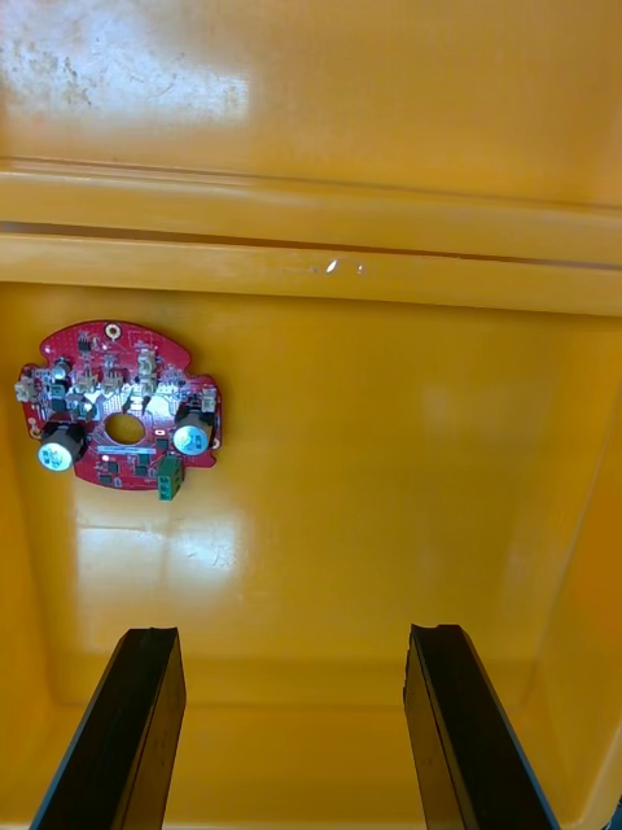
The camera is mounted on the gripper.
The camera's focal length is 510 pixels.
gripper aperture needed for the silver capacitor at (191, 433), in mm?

My estimate is 18 mm.

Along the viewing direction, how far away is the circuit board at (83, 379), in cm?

22.5 cm from the camera.

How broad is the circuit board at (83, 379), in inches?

I'd put it at 3.6 in.

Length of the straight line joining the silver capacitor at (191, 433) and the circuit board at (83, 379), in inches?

It's about 2.1 in.

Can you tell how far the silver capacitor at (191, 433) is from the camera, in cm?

22.2 cm.

